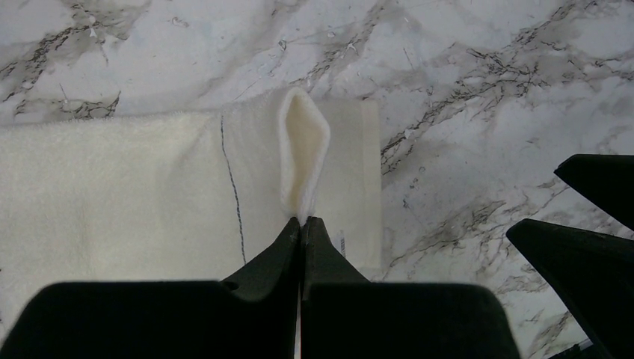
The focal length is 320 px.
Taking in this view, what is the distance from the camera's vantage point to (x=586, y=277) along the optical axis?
122 mm

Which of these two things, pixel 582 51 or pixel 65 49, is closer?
pixel 65 49

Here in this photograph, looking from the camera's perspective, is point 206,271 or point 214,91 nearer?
point 214,91

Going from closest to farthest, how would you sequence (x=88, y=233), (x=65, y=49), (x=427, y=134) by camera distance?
(x=65, y=49) < (x=88, y=233) < (x=427, y=134)

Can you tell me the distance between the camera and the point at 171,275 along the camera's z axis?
0.273 meters

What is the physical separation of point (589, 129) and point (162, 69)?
414mm

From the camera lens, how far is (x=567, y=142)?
333 millimetres

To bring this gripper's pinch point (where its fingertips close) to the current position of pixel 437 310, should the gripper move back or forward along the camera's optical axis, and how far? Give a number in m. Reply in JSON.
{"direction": "back", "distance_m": 0.117}

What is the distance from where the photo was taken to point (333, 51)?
10.70 inches

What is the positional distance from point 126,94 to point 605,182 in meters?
0.313

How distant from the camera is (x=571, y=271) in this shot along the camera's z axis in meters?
0.126

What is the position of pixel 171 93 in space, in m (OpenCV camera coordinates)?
(-0.116, -0.070, 0.252)

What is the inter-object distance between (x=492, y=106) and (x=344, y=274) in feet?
0.963

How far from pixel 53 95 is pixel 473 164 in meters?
0.358

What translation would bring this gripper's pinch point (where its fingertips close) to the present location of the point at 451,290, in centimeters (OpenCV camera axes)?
(2.1, -0.7, -11.6)

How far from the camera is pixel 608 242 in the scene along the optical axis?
0.116 m

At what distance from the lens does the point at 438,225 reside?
31.8 cm

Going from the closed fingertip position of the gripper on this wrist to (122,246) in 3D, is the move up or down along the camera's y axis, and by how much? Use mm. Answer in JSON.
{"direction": "down", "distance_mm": 33}

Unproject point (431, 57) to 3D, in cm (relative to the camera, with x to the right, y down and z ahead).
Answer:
(10.0, -11.3, 28.9)

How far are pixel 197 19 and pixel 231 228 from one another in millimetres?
168

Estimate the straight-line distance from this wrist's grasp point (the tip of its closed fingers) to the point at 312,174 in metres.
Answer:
0.025

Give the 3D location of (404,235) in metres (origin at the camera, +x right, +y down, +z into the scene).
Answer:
(0.082, 0.050, 0.313)

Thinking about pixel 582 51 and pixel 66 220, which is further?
pixel 582 51

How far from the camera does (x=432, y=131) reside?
30.1cm

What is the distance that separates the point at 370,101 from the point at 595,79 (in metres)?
0.243

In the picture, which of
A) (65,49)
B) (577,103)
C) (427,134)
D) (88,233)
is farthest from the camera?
(577,103)

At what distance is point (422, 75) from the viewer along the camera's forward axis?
0.952 ft
